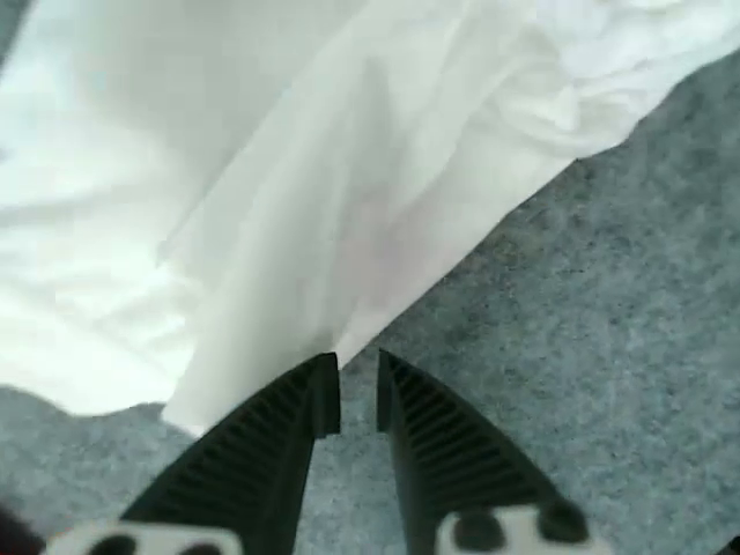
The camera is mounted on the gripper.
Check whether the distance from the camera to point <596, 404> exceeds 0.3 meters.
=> No
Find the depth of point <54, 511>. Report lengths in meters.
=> 0.191
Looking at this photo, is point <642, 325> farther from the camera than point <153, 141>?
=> Yes
